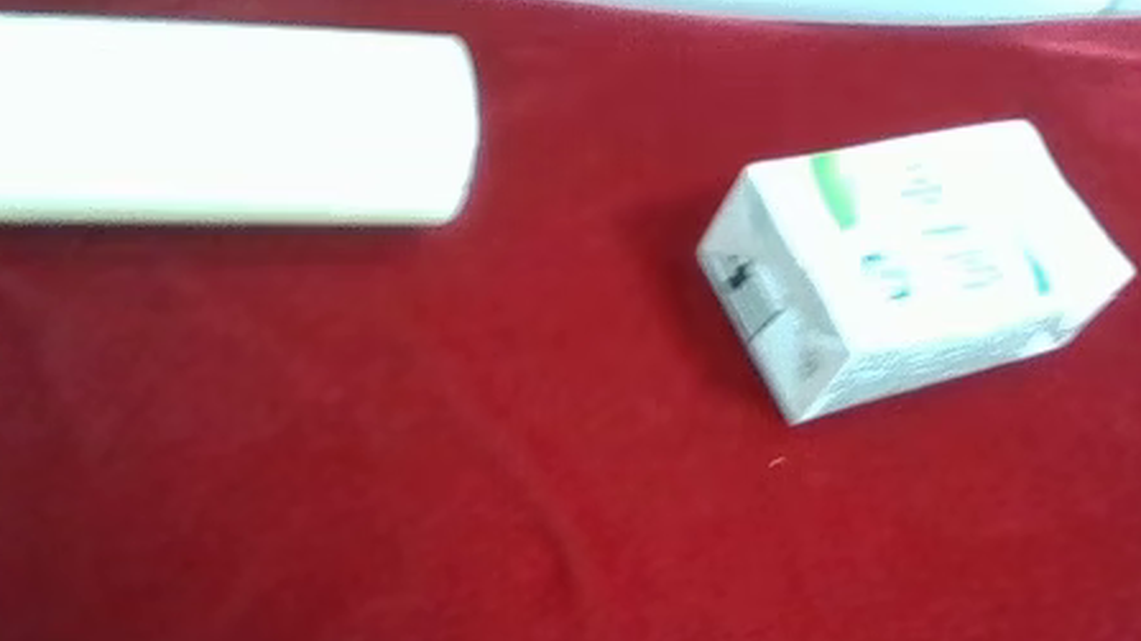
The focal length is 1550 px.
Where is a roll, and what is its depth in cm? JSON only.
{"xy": [144, 118], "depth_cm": 37.5}
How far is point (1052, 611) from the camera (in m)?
0.441
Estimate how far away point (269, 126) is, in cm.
38.6
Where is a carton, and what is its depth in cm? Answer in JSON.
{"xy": [912, 266], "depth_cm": 43.7}
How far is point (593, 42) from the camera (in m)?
0.499
